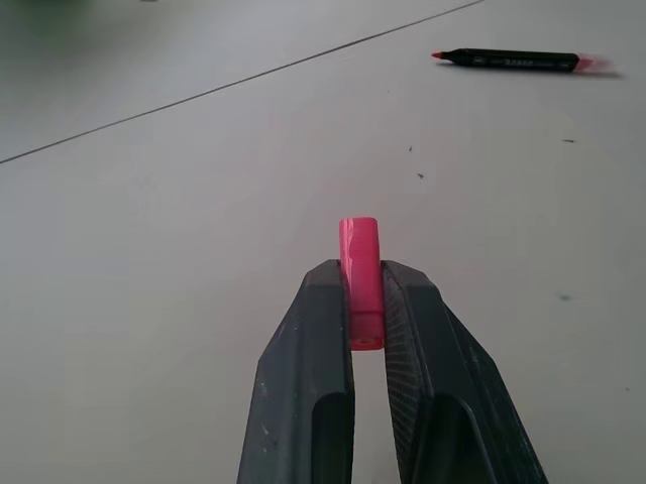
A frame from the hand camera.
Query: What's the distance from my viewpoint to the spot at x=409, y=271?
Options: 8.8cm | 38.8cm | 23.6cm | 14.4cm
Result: 8.8cm
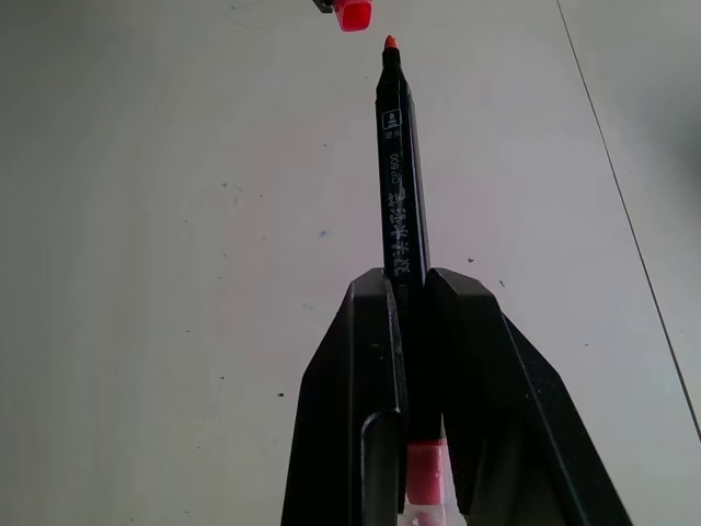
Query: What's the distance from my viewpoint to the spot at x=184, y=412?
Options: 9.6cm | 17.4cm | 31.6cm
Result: 17.4cm
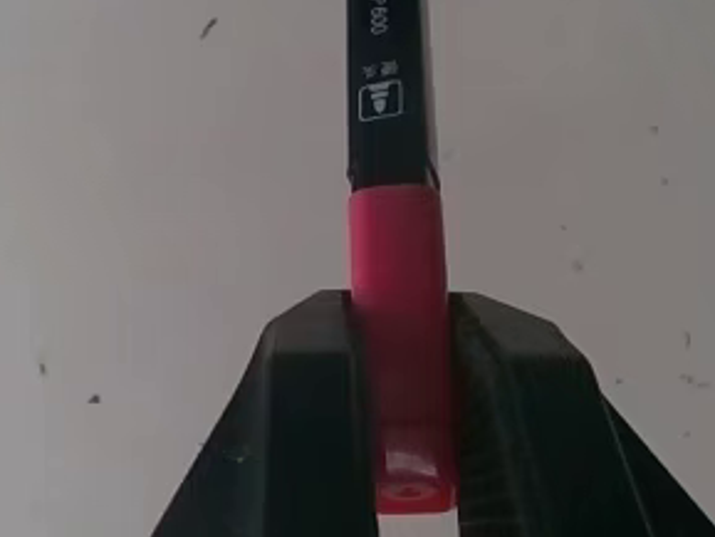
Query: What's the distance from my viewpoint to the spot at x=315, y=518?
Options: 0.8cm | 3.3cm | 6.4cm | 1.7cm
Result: 6.4cm
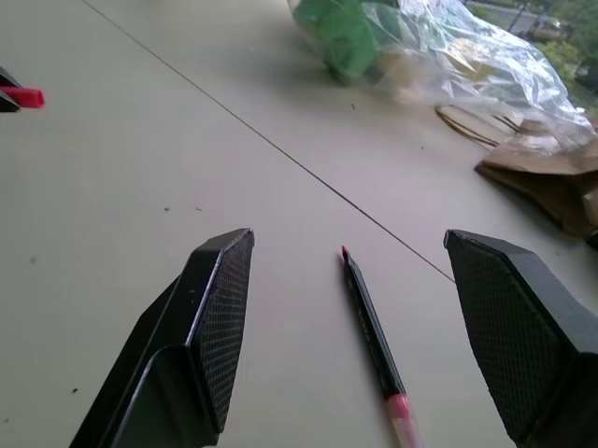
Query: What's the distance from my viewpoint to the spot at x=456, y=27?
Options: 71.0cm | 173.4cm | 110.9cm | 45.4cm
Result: 45.4cm
